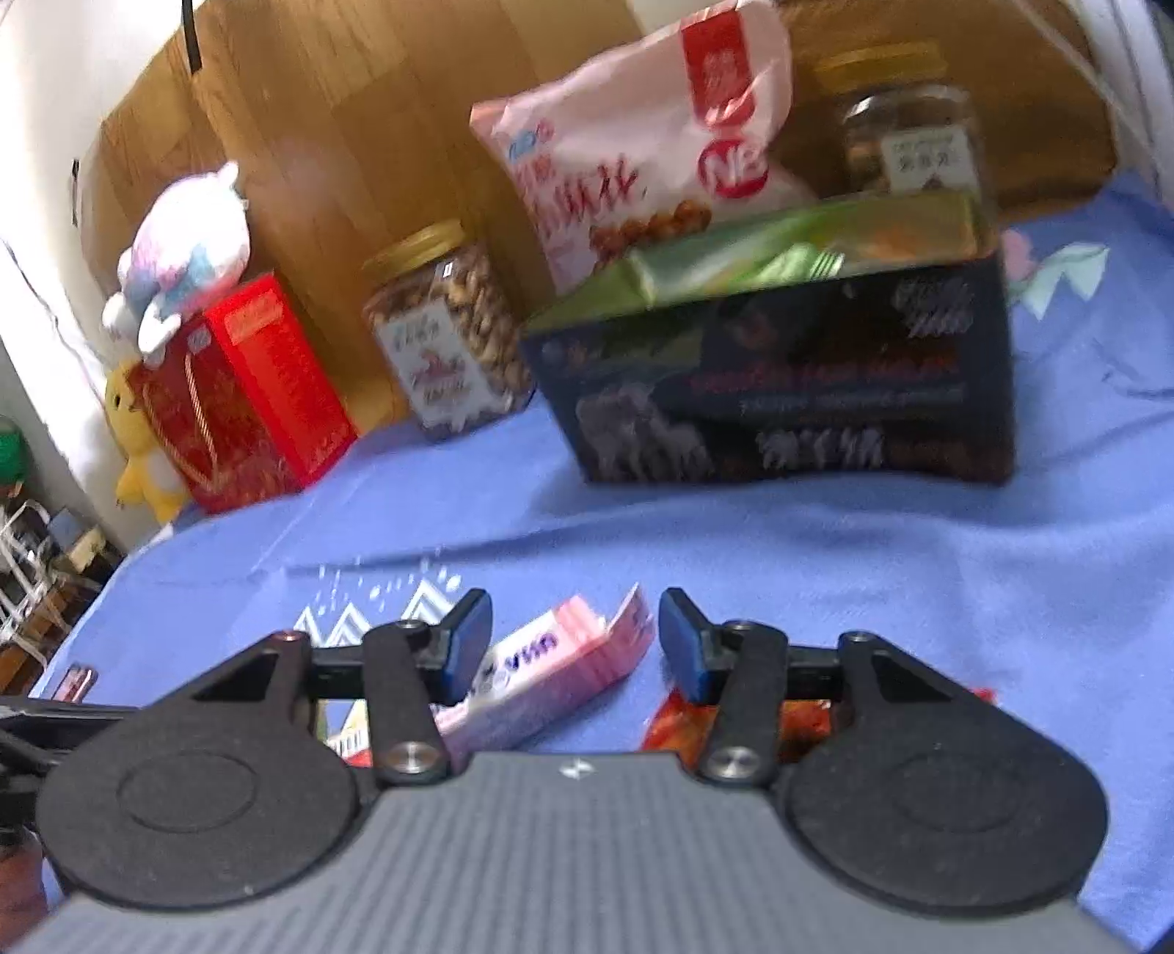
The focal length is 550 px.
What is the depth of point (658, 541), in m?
0.200
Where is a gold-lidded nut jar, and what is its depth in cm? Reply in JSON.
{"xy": [438, 312], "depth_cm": 36.4}
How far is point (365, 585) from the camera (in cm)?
26.4
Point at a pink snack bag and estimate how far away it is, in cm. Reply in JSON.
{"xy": [642, 147], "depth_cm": 28.8}
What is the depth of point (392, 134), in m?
0.378
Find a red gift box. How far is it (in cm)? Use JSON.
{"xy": [242, 405], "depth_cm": 41.3}
